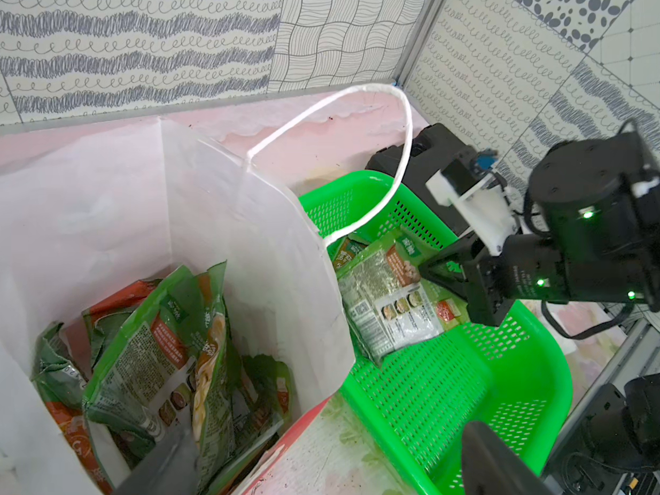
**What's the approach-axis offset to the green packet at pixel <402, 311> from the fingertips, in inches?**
11.4 inches.

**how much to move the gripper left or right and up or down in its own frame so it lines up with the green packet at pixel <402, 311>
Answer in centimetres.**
Right: 8.8 centimetres, down: 18.1 centimetres.

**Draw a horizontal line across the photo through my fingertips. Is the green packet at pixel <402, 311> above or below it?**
Above.

